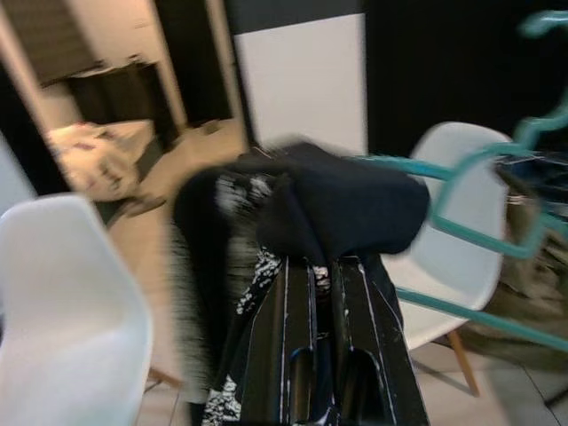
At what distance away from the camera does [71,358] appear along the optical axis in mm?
892

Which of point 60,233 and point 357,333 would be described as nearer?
point 357,333

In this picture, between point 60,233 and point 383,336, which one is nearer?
point 383,336

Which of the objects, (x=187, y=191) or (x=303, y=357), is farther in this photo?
(x=187, y=191)

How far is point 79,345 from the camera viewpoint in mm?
911

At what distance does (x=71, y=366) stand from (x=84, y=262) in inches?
9.94

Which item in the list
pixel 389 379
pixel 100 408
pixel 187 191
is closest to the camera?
pixel 389 379

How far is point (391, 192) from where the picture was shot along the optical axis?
0.368 feet

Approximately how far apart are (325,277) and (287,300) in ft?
0.049

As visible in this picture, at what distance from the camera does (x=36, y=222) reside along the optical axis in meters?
0.879

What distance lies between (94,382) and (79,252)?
0.309m

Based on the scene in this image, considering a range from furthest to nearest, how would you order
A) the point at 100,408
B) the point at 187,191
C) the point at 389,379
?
1. the point at 100,408
2. the point at 187,191
3. the point at 389,379

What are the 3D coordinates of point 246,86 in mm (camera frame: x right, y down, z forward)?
(-121, -385, 1105)

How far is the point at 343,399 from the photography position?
0.073 meters

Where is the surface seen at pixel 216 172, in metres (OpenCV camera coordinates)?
(-0.025, -0.015, 0.133)

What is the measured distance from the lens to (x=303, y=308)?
78mm

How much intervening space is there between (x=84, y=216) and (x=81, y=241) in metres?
0.065

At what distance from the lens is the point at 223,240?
146 mm

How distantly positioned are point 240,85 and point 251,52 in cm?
10.2

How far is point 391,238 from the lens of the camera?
0.369ft

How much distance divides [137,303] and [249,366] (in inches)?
37.69

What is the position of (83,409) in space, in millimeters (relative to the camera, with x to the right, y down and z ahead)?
(-449, 439, 800)

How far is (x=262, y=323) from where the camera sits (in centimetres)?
7.6
